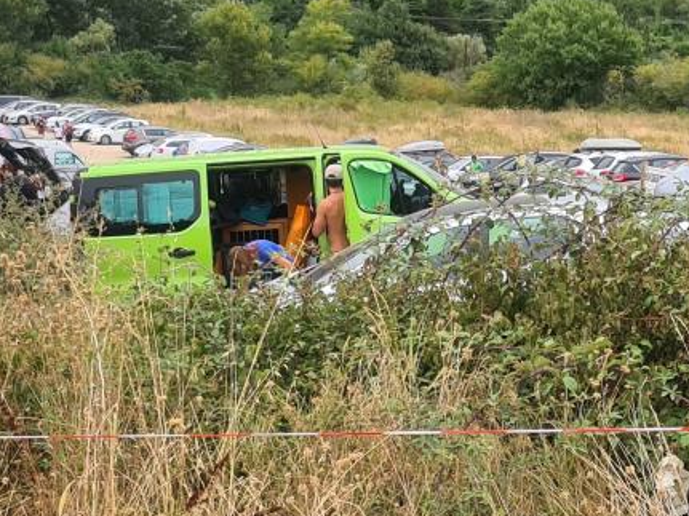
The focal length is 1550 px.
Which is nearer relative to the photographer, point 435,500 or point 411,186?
point 435,500

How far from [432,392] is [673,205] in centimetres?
126

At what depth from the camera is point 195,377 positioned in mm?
5779

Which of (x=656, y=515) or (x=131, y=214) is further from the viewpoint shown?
(x=131, y=214)

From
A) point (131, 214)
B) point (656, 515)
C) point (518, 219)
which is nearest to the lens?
point (656, 515)

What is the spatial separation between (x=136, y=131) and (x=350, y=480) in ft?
157

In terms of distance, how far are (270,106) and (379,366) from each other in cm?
6647

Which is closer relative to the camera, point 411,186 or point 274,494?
point 274,494

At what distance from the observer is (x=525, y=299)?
622 cm

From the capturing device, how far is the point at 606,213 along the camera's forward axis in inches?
247

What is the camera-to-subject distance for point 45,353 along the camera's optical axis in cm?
586

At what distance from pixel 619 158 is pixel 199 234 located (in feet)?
66.9

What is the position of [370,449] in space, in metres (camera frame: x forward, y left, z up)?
(5.57, -0.09, -0.68)

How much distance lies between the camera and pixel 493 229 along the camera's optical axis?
266 inches

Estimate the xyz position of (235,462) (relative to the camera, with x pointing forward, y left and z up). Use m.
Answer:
(5.59, 0.38, -0.73)

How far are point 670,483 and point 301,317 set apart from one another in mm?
1740

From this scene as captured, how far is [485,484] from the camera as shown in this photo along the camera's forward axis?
548cm

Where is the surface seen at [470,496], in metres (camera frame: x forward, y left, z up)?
(5.48, -0.45, -0.84)

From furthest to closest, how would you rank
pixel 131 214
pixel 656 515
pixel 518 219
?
pixel 131 214
pixel 518 219
pixel 656 515

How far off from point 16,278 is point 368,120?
58.9 metres

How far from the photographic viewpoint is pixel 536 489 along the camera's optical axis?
5.50 m

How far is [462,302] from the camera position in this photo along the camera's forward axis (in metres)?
6.25

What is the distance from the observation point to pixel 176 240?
48.0 feet
